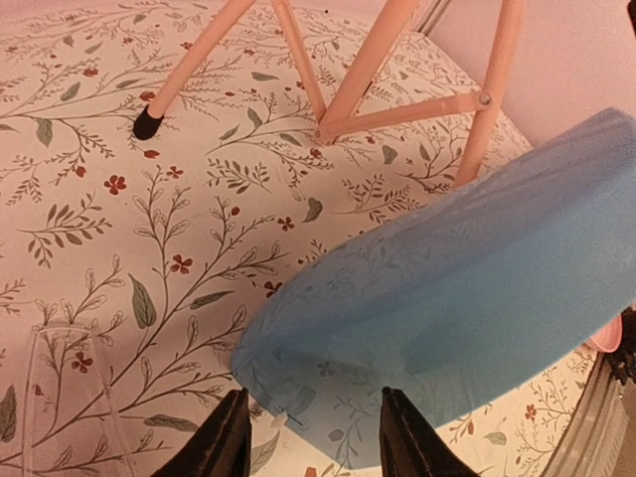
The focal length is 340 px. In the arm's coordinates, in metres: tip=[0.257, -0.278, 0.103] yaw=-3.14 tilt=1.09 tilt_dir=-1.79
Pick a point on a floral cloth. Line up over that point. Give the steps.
Floral cloth: at (153, 243)
Going straight down, the gripper lands at: (248, 418)
Gap right in the image ~ -0.073 m
Gap up in the image ~ 0.098 m
Image right, in the arm's axes = (cos(yaw), sin(yaw)) = (cos(-3.14), sin(-3.14)) = (-1.000, -0.002)
Image up, in the arm's axes = (-sin(yaw), cos(yaw)) = (0.002, -1.000)
Move = gap right * image right + gap up * image up = -0.073 * (-1.000, -0.002) + 0.098 * (0.002, -1.000) = (0.073, -0.098) m
Goal = tip + move = (0.257, -0.278) + (0.073, -0.098) = (0.330, -0.376) m
Distance to move = sqrt(0.073**2 + (-0.098)**2) = 0.122 m
Lined up to begin with (within 0.02 m)? 0.122 >= 0.02, so no
